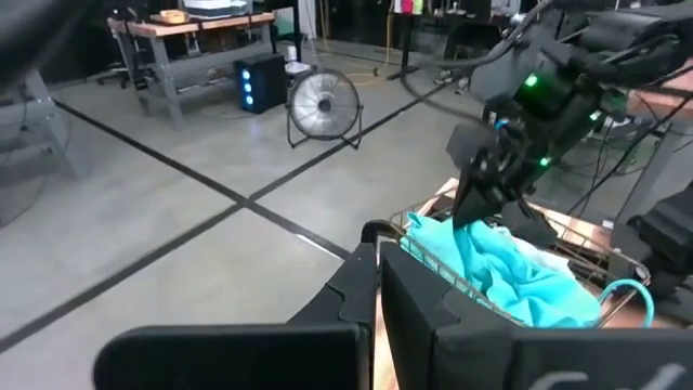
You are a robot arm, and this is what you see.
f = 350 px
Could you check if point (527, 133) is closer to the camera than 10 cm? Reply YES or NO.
NO
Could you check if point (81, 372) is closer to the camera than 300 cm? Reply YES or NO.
YES
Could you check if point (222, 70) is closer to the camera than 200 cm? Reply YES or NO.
NO
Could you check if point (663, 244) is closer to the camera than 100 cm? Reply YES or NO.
YES
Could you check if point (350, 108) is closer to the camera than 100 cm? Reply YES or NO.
NO
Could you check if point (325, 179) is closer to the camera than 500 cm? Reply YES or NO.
YES
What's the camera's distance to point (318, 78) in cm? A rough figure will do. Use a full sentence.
Point (318, 78) lies at roughly 278 cm from the camera.
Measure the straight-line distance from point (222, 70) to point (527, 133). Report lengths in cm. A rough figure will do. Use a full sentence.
From point (222, 70) to point (527, 133) it is 374 cm.
